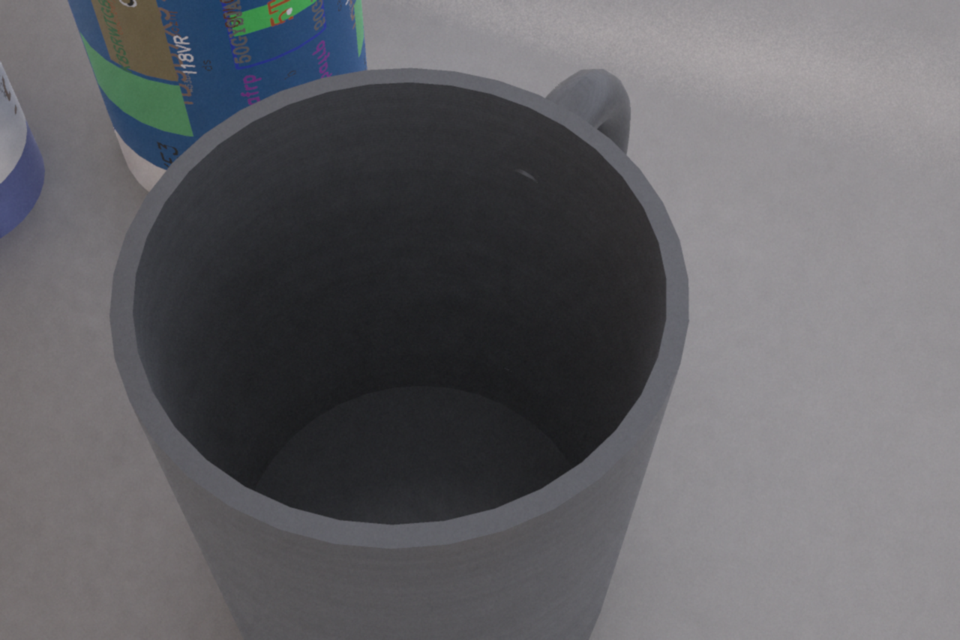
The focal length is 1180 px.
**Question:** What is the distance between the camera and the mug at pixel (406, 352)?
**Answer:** about 0.245 m

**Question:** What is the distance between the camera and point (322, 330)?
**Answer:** about 0.229 m

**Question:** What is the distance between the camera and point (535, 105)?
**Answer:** about 0.177 m

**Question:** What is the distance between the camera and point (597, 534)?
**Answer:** about 0.165 m

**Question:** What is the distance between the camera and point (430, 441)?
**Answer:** about 0.250 m

